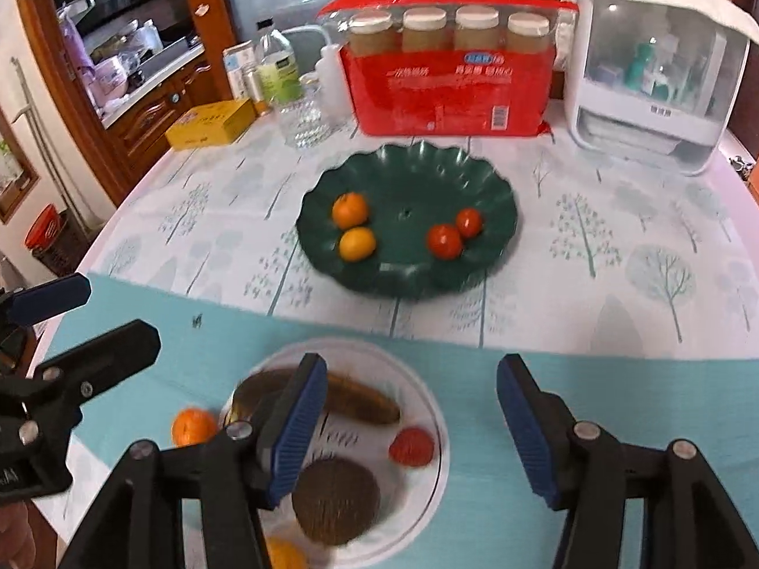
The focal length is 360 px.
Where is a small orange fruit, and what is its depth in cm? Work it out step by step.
Location: (350, 210)
Edge pixels: (333, 219), (366, 202)
Apparent span = sqrt((366 - 333)^2 + (219 - 202)^2) = 37 px
True span: about 4.0 cm
Distance = focal length * true span / apparent span = 360 * 4.0 / 37 = 38.9 cm
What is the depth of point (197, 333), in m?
0.328
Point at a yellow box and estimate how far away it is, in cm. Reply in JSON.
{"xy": [218, 123], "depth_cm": 54.2}
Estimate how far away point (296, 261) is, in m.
0.378
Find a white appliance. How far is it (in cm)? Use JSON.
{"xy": [660, 49], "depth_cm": 31.5}
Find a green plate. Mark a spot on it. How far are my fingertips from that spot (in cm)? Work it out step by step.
Where the fingertips would meet: pixel (414, 365), depth: about 12.9 cm
Green plate: pixel (418, 186), depth: about 42.5 cm
Forward = object depth - fingertip depth = 42.5 - 12.9 = 29.6 cm
Right of the fingertips: about 0.7 cm
Down from the fingertips: about -13.5 cm
Distance = sqrt(forward^2 + right^2 + down^2) = sqrt(29.6^2 + 0.7^2 + (-13.5)^2) = 32.5 cm
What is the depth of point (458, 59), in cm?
39.2
